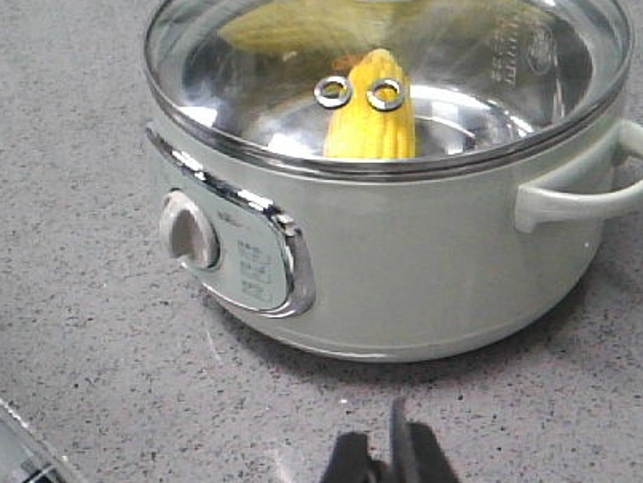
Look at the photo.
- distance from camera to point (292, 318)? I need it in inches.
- Approximately 14.7 inches
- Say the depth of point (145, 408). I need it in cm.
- Approximately 40.4 centimetres
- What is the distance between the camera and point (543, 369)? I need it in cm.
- Approximately 40.3 centimetres
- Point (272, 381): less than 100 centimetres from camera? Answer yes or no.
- Yes
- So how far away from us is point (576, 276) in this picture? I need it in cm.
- Approximately 40.0 centimetres
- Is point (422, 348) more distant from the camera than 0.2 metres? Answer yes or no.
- Yes
